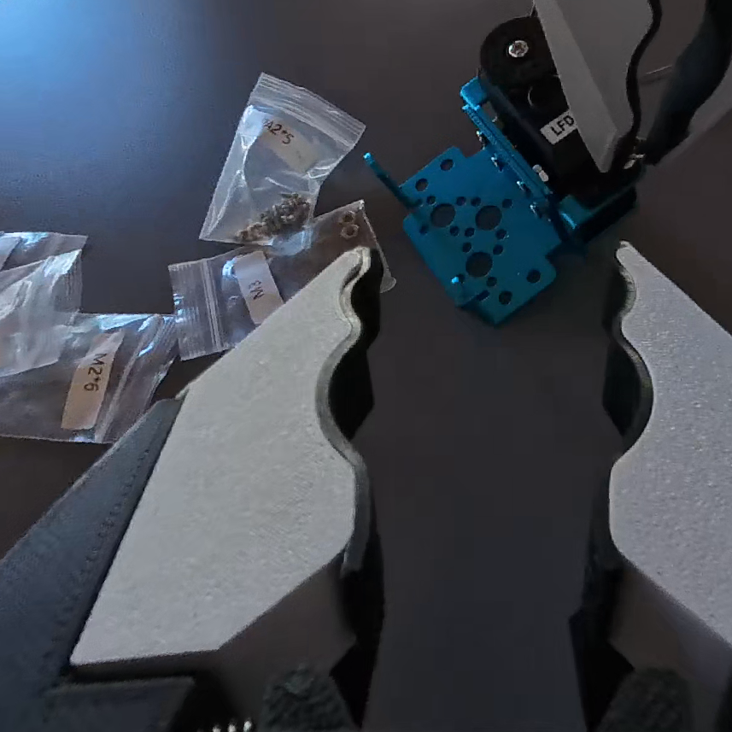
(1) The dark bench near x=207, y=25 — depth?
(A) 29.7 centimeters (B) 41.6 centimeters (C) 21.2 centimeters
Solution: A
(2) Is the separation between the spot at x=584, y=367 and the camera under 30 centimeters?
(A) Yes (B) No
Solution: A
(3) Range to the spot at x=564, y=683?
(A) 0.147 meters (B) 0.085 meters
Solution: A
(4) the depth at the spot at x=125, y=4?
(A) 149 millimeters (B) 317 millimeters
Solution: B
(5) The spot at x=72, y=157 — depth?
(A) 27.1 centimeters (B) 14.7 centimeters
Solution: A
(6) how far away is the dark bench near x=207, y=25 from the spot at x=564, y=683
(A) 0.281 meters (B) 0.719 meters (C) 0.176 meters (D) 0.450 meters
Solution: A
